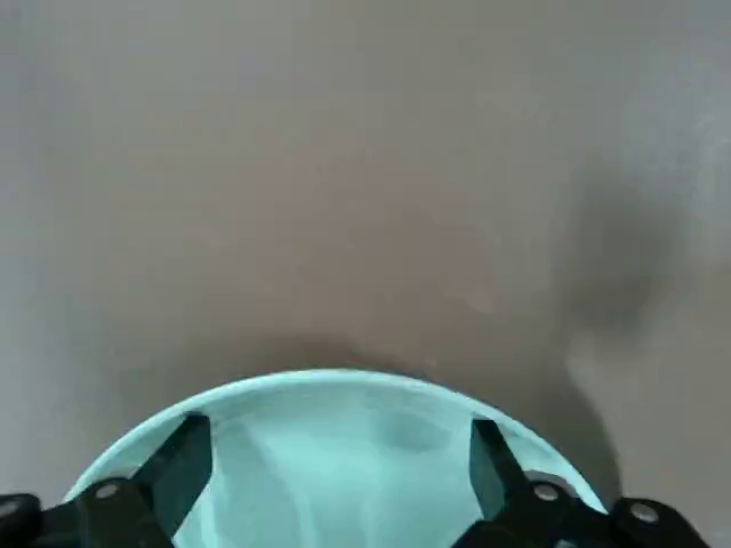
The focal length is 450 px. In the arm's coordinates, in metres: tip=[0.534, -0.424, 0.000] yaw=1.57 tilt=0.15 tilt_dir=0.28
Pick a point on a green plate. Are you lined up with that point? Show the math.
Green plate: pixel (343, 468)
Spot straight below the gripper: (344, 423)
Error right in the picture ≈ -0.001 m
Error up in the picture ≈ -0.016 m
Picture right, in the arm's axes = (cos(yaw), sin(yaw)) = (cos(1.57), sin(1.57)) = (0.001, 1.000)
Picture up, in the arm's axes = (-sin(yaw), cos(yaw)) = (-1.000, 0.001)
Move = error right * picture right + error up * picture up = -0.001 * (0.001, 1.000) + (-0.016) * (-1.000, 0.001) = (0.016, -0.001) m
Goal = tip + move = (0.534, -0.424) + (0.016, -0.001) = (0.550, -0.425) m
Distance to move = sqrt(0.016^2 + (-0.001)^2) = 0.016 m
Lined up (within 0.02 m)? 0.016 < 0.02, so yes
